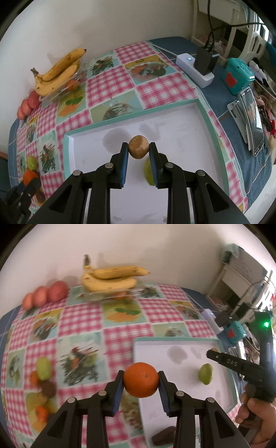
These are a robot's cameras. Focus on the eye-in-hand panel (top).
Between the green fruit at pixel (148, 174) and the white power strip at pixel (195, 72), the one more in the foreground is the green fruit.
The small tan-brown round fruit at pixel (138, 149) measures 2cm across.
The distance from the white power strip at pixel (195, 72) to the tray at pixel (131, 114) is 19cm.
